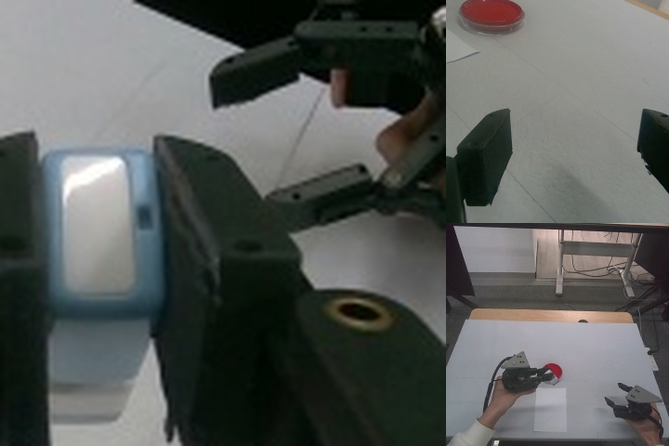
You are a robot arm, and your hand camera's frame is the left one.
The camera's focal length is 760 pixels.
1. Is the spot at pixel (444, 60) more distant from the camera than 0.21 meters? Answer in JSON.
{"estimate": true}
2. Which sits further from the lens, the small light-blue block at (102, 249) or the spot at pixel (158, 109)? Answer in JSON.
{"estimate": "spot at pixel (158, 109)"}
